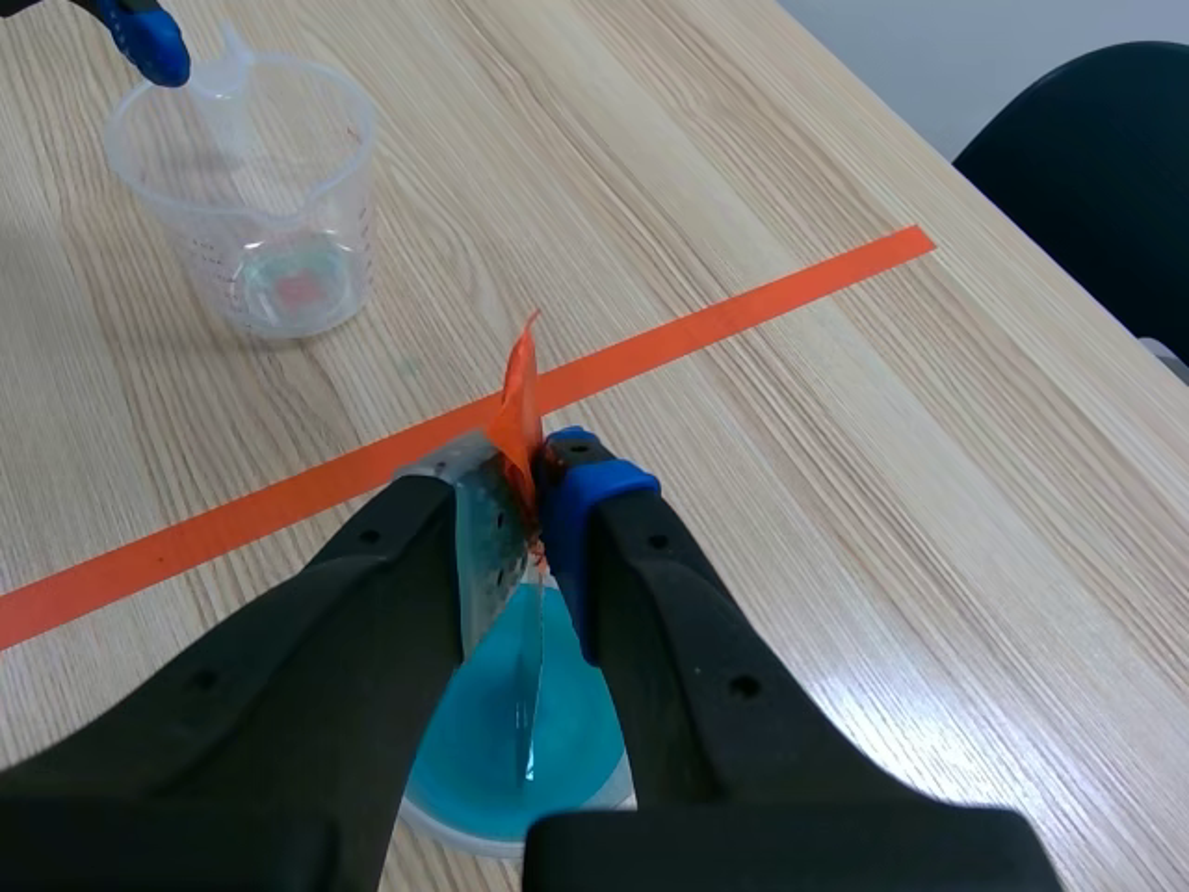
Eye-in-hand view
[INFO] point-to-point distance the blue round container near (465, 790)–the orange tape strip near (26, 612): 6.8 inches.
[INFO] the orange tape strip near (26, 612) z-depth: 10.2 inches.
